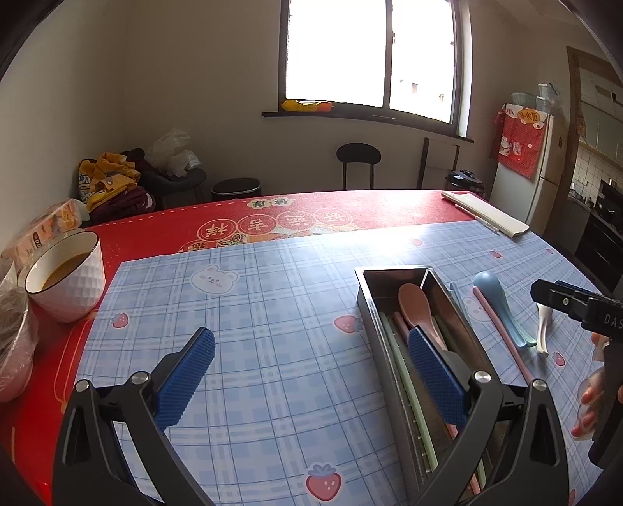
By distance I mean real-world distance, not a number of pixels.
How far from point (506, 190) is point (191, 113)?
2.207 meters

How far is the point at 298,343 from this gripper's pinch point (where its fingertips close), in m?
0.100

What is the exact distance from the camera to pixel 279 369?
0.636 ft

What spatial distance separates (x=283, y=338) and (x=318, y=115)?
1.187 meters

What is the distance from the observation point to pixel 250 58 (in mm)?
829

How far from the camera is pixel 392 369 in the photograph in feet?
0.501

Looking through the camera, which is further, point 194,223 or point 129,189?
point 129,189

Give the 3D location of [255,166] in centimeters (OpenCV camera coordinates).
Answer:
(-27.8, -47.2, 114.0)

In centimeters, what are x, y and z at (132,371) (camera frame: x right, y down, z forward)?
(-17.4, 11.0, 16.8)

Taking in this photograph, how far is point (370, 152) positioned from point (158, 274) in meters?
1.195

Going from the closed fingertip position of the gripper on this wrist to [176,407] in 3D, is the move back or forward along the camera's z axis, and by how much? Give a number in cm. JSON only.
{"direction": "back", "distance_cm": 6.6}

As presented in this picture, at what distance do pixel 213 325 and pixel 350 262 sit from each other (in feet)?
0.650

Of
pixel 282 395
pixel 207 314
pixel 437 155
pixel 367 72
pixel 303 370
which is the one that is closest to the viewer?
pixel 282 395

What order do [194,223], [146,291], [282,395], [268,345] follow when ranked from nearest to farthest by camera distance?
[282,395], [268,345], [146,291], [194,223]

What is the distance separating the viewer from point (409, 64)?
1130 millimetres

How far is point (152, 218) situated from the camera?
44.6 centimetres

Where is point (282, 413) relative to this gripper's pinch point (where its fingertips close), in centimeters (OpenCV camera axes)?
(-2.1, 8.7, 2.9)

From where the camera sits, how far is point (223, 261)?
0.324 m

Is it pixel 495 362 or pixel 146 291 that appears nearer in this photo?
pixel 495 362

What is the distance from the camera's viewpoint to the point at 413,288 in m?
0.253

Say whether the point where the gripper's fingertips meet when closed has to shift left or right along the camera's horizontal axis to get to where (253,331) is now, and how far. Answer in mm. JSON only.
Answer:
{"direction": "left", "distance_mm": 56}

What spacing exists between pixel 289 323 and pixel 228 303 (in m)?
0.076

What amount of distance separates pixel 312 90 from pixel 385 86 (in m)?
0.492

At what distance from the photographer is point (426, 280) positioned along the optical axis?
0.257 m

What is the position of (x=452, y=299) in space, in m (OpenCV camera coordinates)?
(0.145, 0.042, 0.212)

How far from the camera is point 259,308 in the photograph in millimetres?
256

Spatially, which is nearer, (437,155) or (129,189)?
(129,189)
